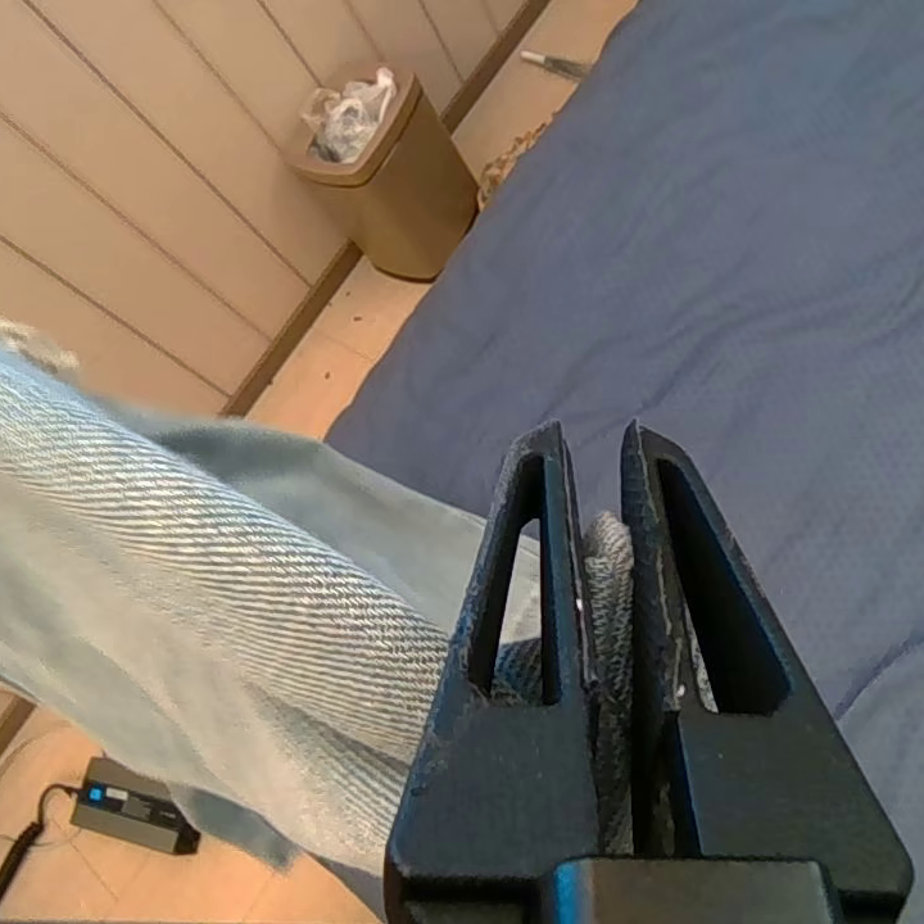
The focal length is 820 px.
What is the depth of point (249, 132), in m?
1.352
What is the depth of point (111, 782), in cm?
134.8
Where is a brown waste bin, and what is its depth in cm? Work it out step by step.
Pixel: (397, 196)
Opposite edges: (338, 222), (452, 143)
Apparent span = sqrt((452 - 338)^2 + (222 - 143)^2) = 139 px
Physical span: about 24.9 cm
Depth = focal length * physical span / apparent span = 820 * 24.9 / 139 = 146.9 cm
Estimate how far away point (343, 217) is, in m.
1.478
